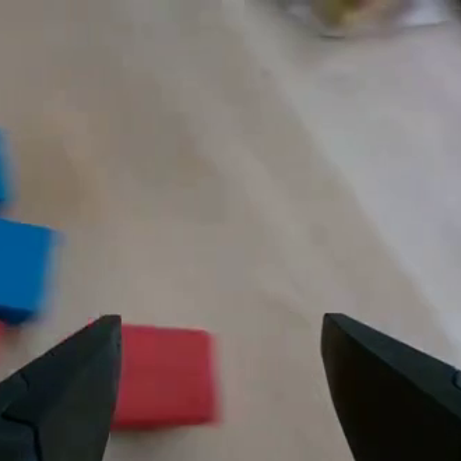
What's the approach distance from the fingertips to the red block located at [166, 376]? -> That'd be 2.1 cm.
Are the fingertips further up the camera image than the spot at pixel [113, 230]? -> No.
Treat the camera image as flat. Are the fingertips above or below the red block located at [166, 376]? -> In the camera image, the fingertips are above the red block located at [166, 376].
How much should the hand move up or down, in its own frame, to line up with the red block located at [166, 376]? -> It's 2.9 cm down in the gripper's frame.
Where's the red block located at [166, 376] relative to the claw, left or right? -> The red block located at [166, 376]? left.
